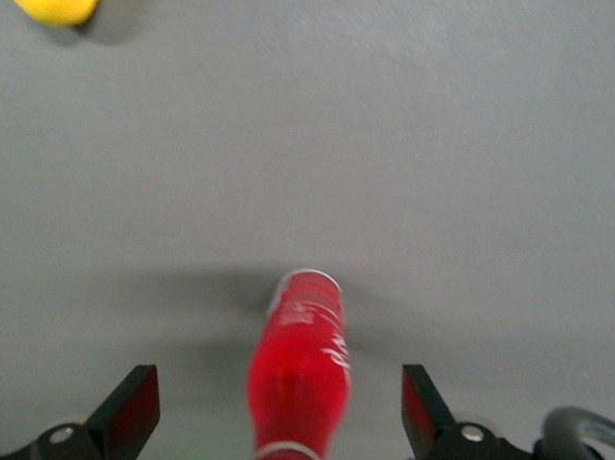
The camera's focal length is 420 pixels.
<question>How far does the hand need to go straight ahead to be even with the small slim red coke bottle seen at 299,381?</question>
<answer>1 cm</answer>
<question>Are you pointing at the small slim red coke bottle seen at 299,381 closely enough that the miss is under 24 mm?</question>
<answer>yes</answer>
